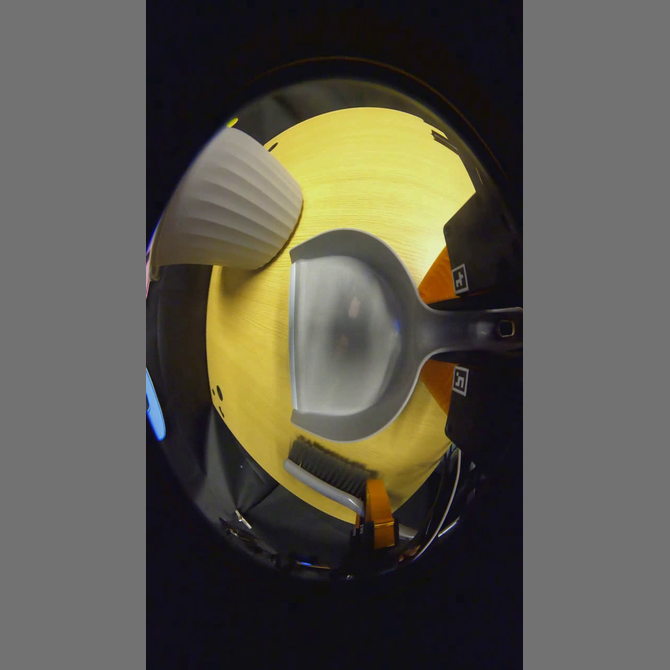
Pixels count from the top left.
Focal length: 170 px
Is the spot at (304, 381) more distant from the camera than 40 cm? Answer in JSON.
{"value": false}
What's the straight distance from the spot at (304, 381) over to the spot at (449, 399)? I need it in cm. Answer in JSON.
{"value_cm": 16.0}
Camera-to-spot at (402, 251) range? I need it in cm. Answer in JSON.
{"value_cm": 15.7}
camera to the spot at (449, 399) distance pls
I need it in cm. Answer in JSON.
{"value_cm": 7.4}
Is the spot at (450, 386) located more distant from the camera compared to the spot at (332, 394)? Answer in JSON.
{"value": false}
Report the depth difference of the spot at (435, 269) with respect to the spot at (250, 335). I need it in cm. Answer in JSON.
{"value_cm": -18.8}
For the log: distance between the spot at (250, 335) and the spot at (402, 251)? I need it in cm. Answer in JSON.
{"value_cm": 30.9}
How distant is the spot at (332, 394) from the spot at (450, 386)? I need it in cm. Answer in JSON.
{"value_cm": 13.4}
